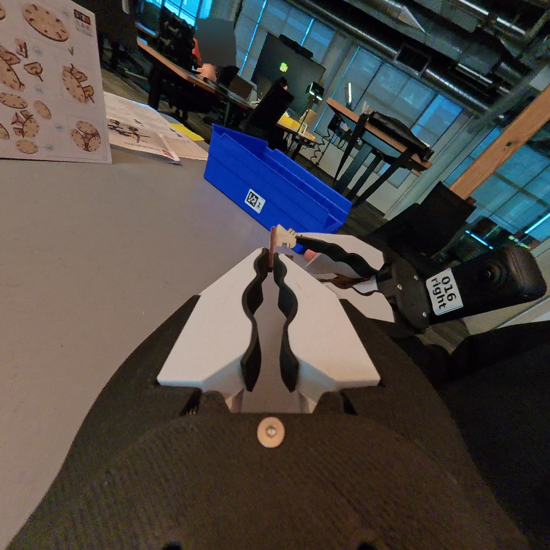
Q1. Estimate how far point (445, 32) lies from point (35, 386) in the physical scene.
A1. 585.3 cm.

Q2. In this picture, how far from the camera is point (445, 32)?
A2. 357.9 cm.

Q3. Report the depth value at point (282, 290).
A3. 10.6 cm.

Q4. Tell me the distance from the viewpoint to point (394, 19).
A4. 383.5 cm.

Q5. How far away from the viewer does point (327, 302) sit?
A5. 9.3 cm.

Q6. I'm checking: point (437, 81) further than 900 cm from the camera?
A6. No.

Q7. What depth does the camera see point (35, 386) at?
A7. 14.0 cm.

